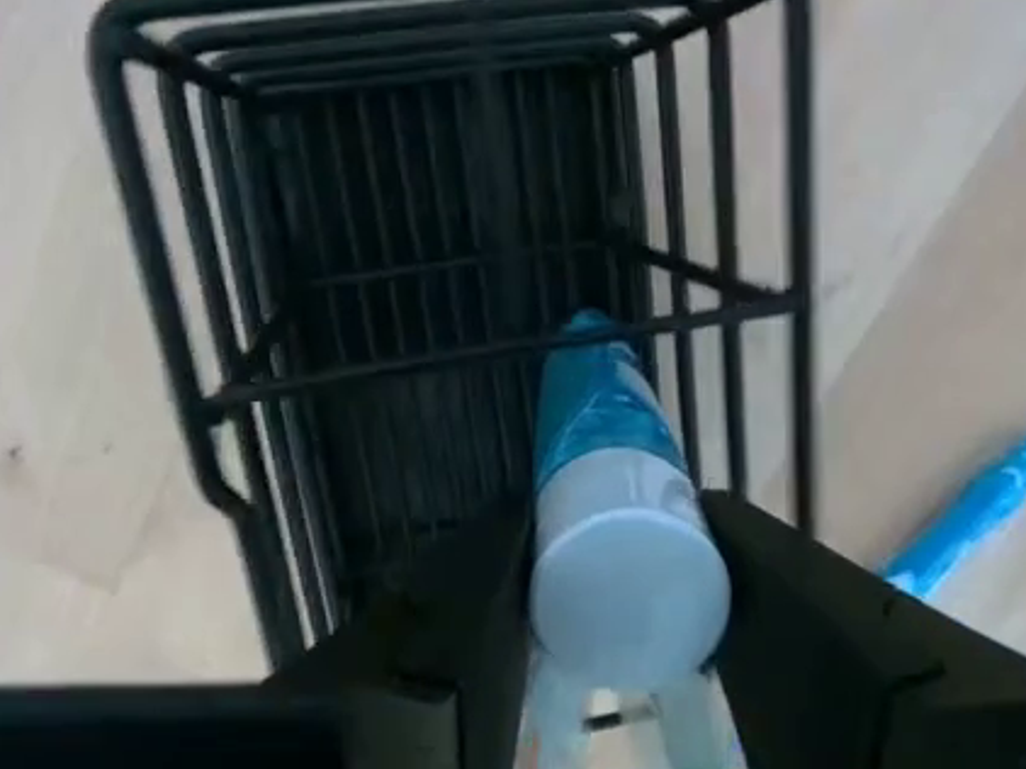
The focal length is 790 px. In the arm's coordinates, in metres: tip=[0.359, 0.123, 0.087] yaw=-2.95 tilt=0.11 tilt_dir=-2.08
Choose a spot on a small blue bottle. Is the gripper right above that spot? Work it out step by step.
Small blue bottle: pixel (611, 507)
Spot straight below the gripper: (611, 517)
Error right in the picture ~ -0.004 m
Error up in the picture ~ 0.013 m
Picture right, in the arm's axes = (cos(yaw), sin(yaw)) = (cos(-2.95), sin(-2.95)) = (-0.982, -0.190)
Picture up, in the arm's axes = (-sin(yaw), cos(yaw)) = (0.190, -0.982)
Move = error right * picture right + error up * picture up = -0.004 * (-0.982, -0.190) + 0.013 * (0.190, -0.982) = (0.006, -0.012) m
Target = tip + move = (0.359, 0.123) + (0.006, -0.012) = (0.365, 0.111) m
Distance to move = sqrt(0.006**2 + (-0.012)**2) = 0.013 m
Lined up (within 0.02 m)? 0.013 < 0.02, so yes
